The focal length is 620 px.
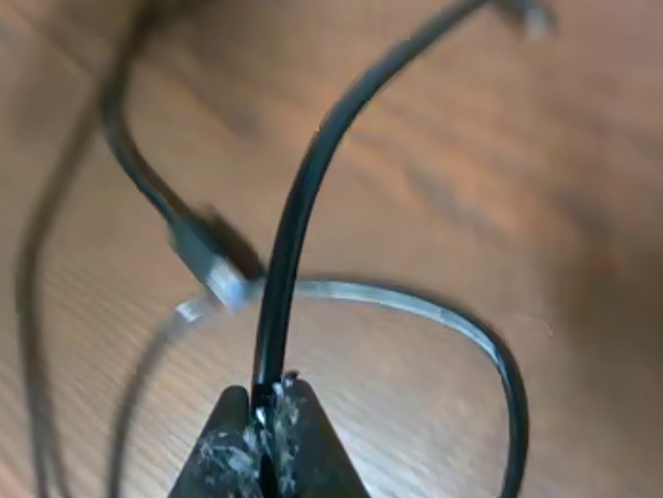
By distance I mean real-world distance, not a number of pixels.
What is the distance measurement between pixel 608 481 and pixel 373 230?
101 mm

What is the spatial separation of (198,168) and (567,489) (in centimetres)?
17.1

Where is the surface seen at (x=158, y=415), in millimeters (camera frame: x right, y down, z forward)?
(-65, 63, 228)

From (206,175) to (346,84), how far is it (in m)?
0.067

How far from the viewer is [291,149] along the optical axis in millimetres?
239

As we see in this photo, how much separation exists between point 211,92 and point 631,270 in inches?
6.69

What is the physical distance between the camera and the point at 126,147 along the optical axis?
26.5 cm

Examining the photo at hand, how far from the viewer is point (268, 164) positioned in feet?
0.790

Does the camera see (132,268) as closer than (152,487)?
No

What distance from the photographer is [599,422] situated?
0.187m

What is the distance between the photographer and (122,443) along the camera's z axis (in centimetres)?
23.0

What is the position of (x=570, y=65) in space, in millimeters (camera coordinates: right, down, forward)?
(79, -62, 215)

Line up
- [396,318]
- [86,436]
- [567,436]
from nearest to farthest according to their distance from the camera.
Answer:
[567,436] → [396,318] → [86,436]

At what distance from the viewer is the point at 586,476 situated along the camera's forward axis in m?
0.185

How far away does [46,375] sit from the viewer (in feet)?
0.814

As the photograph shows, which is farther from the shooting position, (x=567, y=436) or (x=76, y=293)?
(x=76, y=293)

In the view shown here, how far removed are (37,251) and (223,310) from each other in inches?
3.98

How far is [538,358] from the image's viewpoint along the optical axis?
19.6cm

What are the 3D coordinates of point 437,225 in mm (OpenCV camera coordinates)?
(35, -8, 215)

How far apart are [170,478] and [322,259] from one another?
9.7 cm

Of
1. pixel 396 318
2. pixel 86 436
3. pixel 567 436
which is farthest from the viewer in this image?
pixel 86 436

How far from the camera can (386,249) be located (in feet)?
0.715
